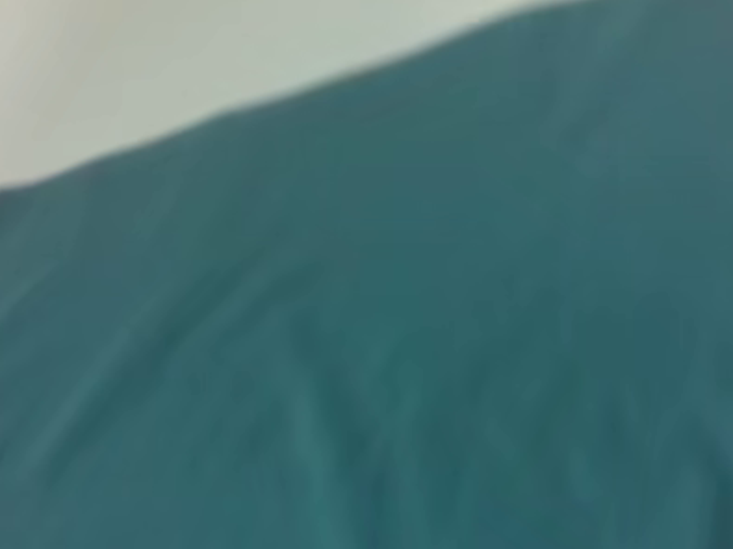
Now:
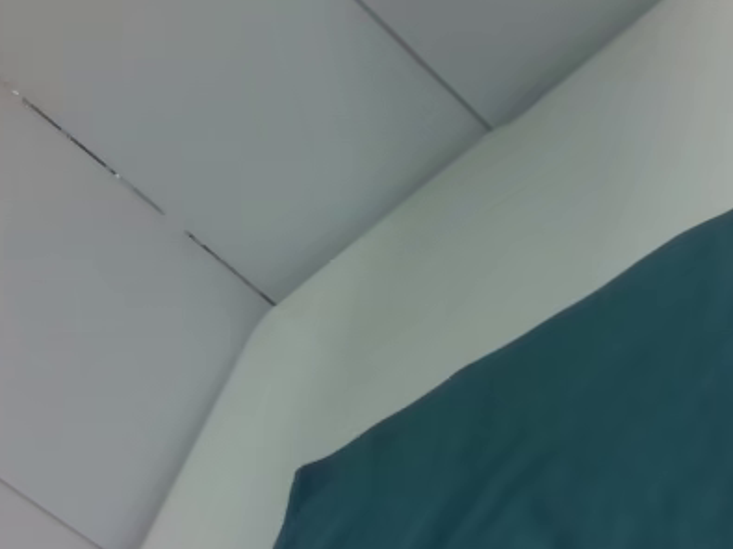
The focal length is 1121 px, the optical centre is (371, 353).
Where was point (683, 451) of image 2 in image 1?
[498, 302]
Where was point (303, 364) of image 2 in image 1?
[2, 46]
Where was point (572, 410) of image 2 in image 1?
[358, 209]
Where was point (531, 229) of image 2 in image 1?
out of view
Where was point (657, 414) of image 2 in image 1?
[468, 244]
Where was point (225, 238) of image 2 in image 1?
out of view
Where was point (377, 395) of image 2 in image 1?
[100, 117]
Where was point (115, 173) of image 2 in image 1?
out of view
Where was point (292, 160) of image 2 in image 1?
out of view
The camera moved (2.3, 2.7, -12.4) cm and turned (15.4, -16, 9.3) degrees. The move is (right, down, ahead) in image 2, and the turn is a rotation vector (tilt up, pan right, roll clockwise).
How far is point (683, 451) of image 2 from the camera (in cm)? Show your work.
In image 1: (498, 302)
Lens distortion: small
With the camera's turn undone = (498, 302) rotated by (-15.4, 16, -9.3) degrees = (857, 566)
Parallax in x = 857 − 683 = 174 px
Pixels from centre = 857 − 371 = 486 px
Depth = (focal length × move right − pixels from centre × move ahead) / parallax = (1121 × 2.3 − 486 × (-12.4)) / 174 = (2578.3 − (-6026.4)) / 174 = 8604.7 / 174 = 49.5 cm
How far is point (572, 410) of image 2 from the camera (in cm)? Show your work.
In image 1: (358, 209)
Lens distortion: small
With the camera's turn undone = (358, 209) rotated by (-15.4, 16, -9.3) degrees = (680, 491)
Parallax in x = 680 − 572 = 108 px
Pixels from centre = 680 − 371 = 309 px
Depth = (focal length × move right − pixels from centre × move ahead) / parallax = (1121 × 2.3 − 309 × (-12.4)) / 108 = (2578.3 − (-3831.6)) / 108 = 6409.9 / 108 = 59.4 cm
